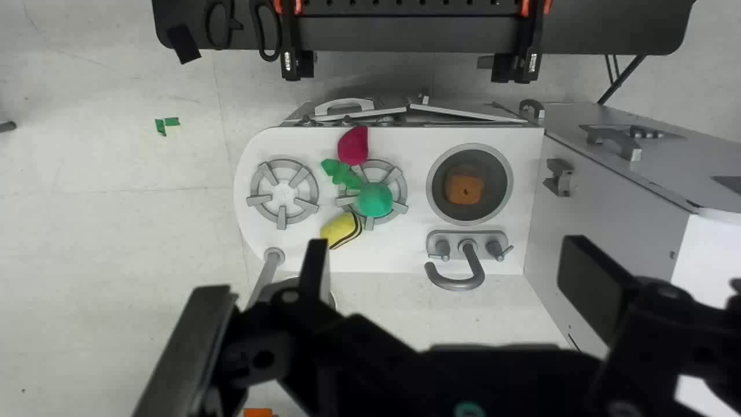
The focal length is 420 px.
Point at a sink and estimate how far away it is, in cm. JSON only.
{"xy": [494, 185], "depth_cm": 81.7}
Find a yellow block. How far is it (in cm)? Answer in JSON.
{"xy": [336, 230], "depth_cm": 85.6}
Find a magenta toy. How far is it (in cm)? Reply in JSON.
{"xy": [352, 145], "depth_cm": 76.0}
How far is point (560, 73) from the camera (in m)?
1.162
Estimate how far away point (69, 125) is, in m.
1.279
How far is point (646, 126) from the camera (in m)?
0.777
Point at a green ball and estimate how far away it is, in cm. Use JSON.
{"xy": [374, 200], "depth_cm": 78.6}
